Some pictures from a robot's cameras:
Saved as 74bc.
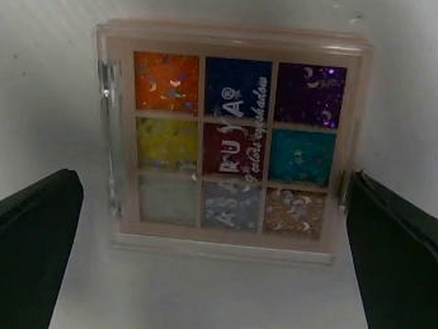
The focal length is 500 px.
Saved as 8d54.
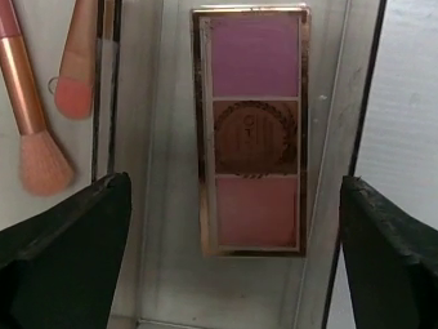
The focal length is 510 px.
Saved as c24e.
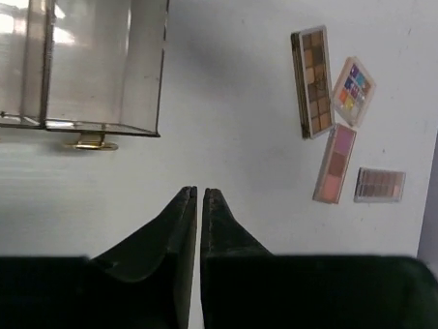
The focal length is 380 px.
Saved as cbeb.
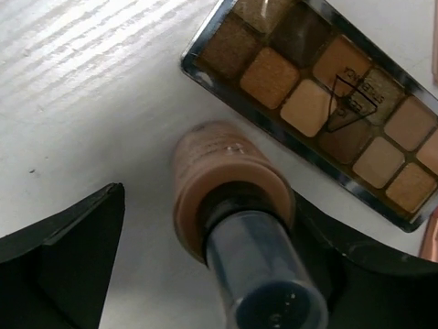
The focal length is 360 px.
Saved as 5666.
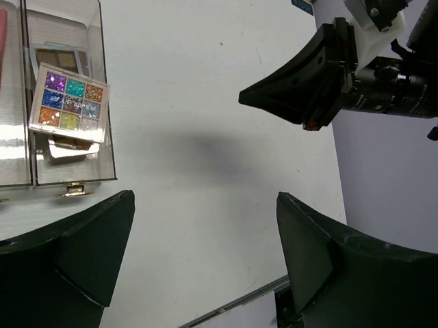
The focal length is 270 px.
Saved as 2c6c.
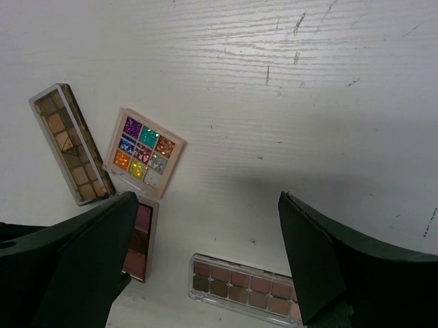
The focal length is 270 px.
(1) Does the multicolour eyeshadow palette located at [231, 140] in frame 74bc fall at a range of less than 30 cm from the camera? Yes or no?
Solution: yes
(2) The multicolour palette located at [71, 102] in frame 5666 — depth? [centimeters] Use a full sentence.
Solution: As far as I can tell, the multicolour palette located at [71, 102] in frame 5666 is 28.4 cm from the camera.
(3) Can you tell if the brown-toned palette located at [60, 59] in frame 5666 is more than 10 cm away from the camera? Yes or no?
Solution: yes
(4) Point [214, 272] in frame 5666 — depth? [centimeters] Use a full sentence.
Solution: The camera depth at point [214, 272] in frame 5666 is 45.0 cm.
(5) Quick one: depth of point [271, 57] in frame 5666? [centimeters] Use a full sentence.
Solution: The distance between the camera and point [271, 57] in frame 5666 comes out to 62.4 cm.
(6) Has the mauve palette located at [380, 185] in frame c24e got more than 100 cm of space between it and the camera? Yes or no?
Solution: no
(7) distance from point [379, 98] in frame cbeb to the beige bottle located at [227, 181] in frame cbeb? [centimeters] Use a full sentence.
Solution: Measured point to point, point [379, 98] in frame cbeb and the beige bottle located at [227, 181] in frame cbeb are 8.7 cm apart.
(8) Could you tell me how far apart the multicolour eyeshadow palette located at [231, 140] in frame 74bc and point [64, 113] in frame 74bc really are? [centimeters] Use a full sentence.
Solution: Taking depth into account, the multicolour eyeshadow palette located at [231, 140] in frame 74bc and point [64, 113] in frame 74bc are 5.0 cm apart.
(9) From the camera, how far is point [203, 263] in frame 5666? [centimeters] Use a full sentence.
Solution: The z-distance from the camera to point [203, 263] in frame 5666 is 43.9 cm.
